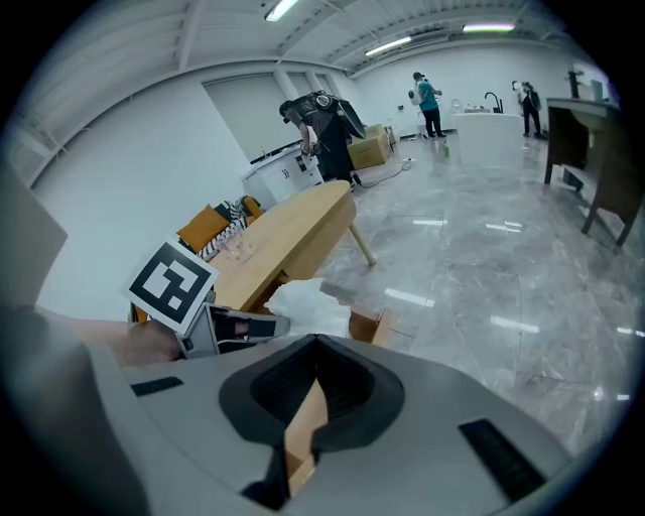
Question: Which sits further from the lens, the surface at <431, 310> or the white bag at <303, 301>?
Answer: the surface at <431, 310>

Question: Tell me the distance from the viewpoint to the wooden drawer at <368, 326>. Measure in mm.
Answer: Approximately 259 millimetres.

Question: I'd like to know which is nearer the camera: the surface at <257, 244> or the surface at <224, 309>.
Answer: It looks like the surface at <224, 309> is nearer.

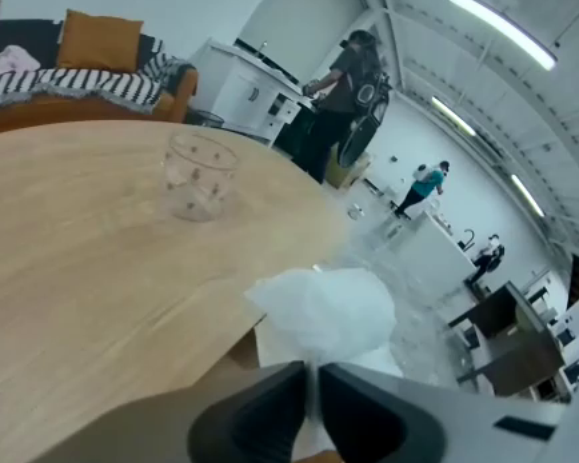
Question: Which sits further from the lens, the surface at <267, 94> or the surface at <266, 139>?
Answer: the surface at <266, 139>

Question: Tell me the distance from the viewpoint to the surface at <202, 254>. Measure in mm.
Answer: Approximately 216 millimetres.

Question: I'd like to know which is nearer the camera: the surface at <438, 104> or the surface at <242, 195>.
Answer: It looks like the surface at <242, 195> is nearer.

